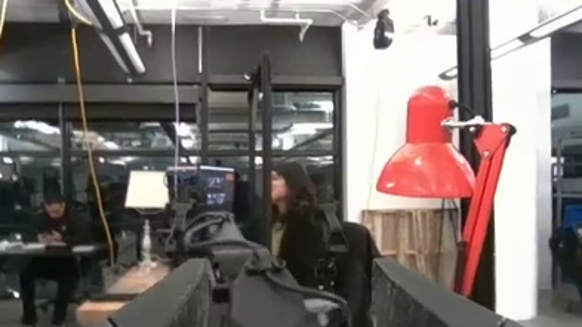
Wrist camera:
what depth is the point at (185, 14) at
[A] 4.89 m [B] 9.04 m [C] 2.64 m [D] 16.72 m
A
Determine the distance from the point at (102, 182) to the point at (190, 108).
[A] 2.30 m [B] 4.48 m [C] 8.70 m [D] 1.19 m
D
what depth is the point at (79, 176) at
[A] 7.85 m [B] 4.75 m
B
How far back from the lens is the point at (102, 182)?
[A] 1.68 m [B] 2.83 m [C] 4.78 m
C
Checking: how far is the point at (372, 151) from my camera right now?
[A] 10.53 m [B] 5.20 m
B
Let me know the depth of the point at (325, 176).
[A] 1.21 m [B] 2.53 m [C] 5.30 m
C
